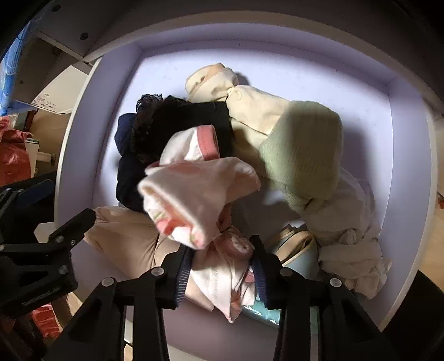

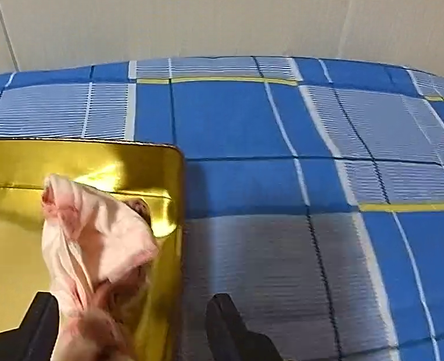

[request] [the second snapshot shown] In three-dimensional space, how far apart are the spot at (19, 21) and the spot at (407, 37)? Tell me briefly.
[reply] It comes to 45.2 cm.
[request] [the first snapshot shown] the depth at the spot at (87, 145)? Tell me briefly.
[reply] Depth: 20.9 cm.
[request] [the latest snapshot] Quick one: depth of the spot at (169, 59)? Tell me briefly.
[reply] The depth is 37.0 cm.
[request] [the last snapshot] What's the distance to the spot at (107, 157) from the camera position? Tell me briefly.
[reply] It's 22.5 cm away.
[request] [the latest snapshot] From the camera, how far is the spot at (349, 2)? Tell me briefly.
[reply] Depth: 34.9 cm.
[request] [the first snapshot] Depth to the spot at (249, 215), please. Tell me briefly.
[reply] It's 17.2 cm away.
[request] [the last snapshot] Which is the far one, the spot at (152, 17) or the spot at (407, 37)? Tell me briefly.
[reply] The spot at (407, 37), by depth.
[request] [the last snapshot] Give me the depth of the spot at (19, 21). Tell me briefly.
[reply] I'd estimate 29.9 cm.
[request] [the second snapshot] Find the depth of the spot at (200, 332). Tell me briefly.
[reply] I'd say 19.3 cm.
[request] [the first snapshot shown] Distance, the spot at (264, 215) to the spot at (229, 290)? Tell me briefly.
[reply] My estimate is 9.3 cm.
